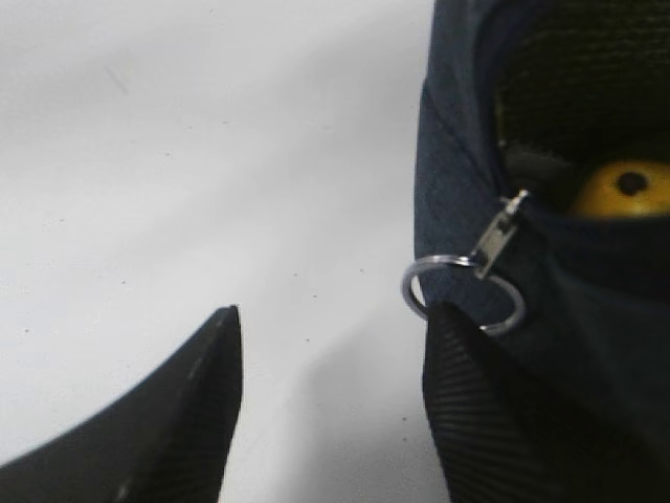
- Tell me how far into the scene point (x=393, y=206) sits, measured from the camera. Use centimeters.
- It's about 24 cm away.
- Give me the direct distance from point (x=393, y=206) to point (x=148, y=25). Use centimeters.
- approx 24 cm
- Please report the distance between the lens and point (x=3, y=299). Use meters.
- 0.22 m.
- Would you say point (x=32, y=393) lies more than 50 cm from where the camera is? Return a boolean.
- false
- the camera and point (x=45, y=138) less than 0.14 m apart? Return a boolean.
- false
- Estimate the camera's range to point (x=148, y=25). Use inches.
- Close to 14 in.
